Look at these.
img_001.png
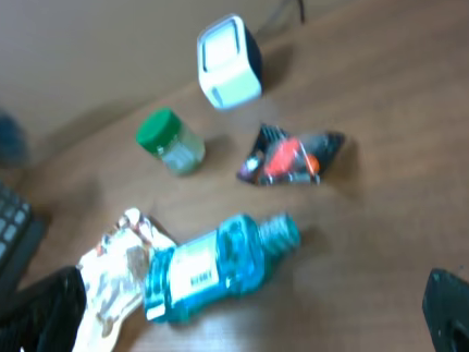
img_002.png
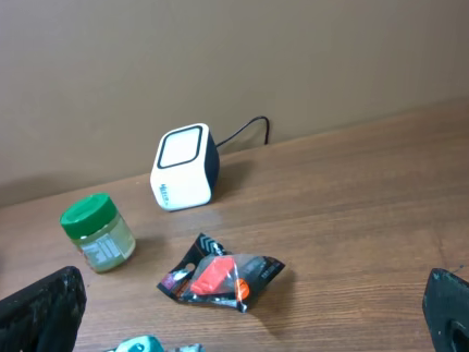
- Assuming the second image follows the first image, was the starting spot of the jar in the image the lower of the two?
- No
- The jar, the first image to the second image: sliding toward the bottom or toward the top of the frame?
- Toward the bottom
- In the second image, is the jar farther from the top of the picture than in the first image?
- Yes
